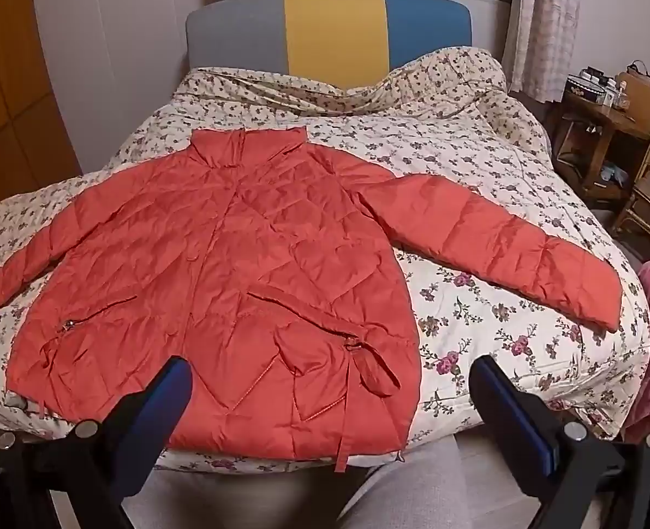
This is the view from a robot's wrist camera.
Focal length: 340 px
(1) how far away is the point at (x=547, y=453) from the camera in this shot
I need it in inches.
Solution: Around 2.4 in.
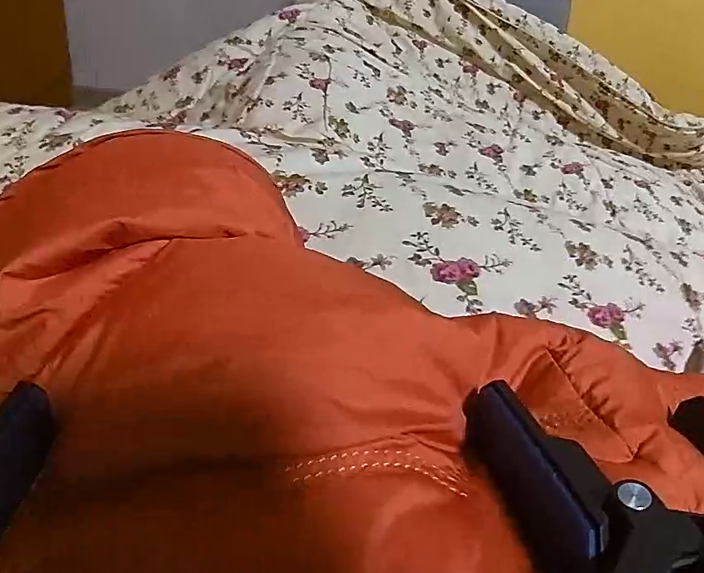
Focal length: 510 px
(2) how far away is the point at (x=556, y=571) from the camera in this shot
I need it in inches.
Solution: Around 2.9 in.
